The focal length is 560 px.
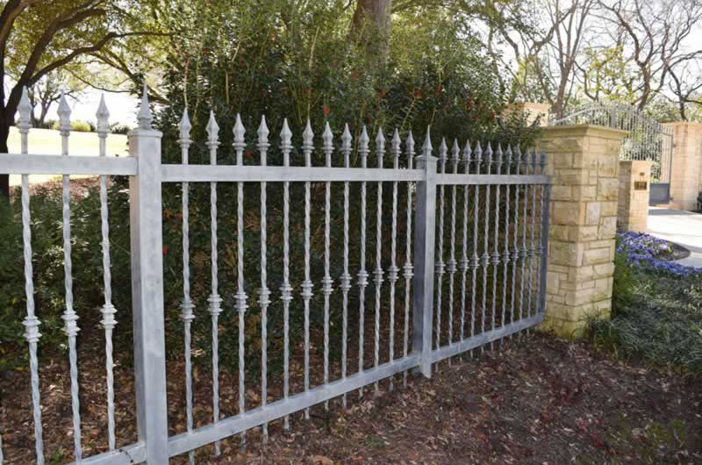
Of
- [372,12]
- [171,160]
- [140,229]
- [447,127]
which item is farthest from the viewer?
[372,12]

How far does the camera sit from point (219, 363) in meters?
3.29

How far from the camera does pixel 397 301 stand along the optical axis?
459 centimetres

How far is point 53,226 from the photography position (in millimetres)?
4840

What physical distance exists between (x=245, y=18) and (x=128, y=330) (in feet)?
6.99

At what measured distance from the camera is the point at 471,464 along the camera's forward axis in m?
3.00

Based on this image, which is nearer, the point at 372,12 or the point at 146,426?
the point at 146,426

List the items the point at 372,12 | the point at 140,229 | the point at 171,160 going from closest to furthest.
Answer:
the point at 140,229
the point at 171,160
the point at 372,12

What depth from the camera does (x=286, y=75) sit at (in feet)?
10.6

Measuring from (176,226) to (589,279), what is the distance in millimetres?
3623

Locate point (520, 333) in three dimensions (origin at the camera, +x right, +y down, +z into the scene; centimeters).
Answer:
(148, 88, 484)

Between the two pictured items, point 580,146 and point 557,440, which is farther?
point 580,146

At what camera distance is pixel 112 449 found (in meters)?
2.28

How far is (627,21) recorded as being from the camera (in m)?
24.2

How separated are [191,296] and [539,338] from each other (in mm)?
3102

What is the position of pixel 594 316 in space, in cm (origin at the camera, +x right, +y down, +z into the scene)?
(218, 75, 498)

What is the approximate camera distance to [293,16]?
3.28 m

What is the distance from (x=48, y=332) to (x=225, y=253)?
1.48 meters

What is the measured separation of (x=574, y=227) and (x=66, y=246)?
13.1ft

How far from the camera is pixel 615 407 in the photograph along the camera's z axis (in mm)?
3852

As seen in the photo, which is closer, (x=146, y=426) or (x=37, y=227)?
(x=146, y=426)

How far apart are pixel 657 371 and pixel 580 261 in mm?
1045

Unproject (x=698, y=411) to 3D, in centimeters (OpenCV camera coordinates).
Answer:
(243, 125, 389)
